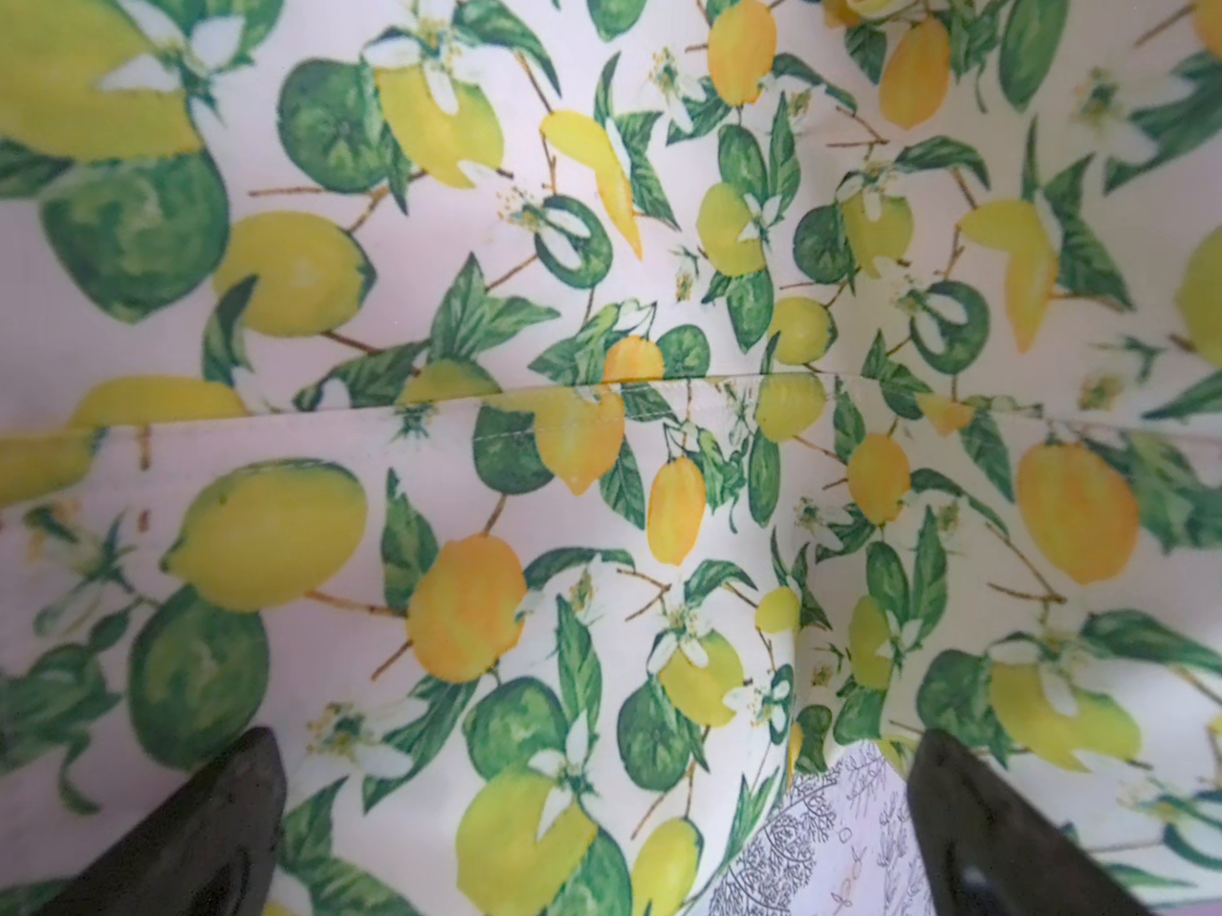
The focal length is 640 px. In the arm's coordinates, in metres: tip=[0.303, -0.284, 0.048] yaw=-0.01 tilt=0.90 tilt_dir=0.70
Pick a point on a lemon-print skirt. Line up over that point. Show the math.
Lemon-print skirt: pixel (583, 314)
Spot straight below the gripper: (498, 697)
Offset right in the image ≈ 0.020 m
Offset up in the image ≈ 0.068 m
Image right, in the arm's axes = (cos(yaw), sin(yaw)) = (cos(-0.01), sin(-0.01)) = (1.000, -0.010)
Image up, in the arm's axes = (-sin(yaw), cos(yaw)) = (0.010, 1.000)
Move = offset right × image right + offset up × image up = 0.020 × (1.000, -0.010) + 0.068 × (0.010, 1.000) = (0.021, 0.068) m
New position = tip + move = (0.303, -0.284) + (0.021, 0.068) = (0.324, -0.216) m
Length of the move = √(0.021² + 0.068²) = 0.071 m
Lined up already (within 0.02 m)? 0.071 ≥ 0.02, so no
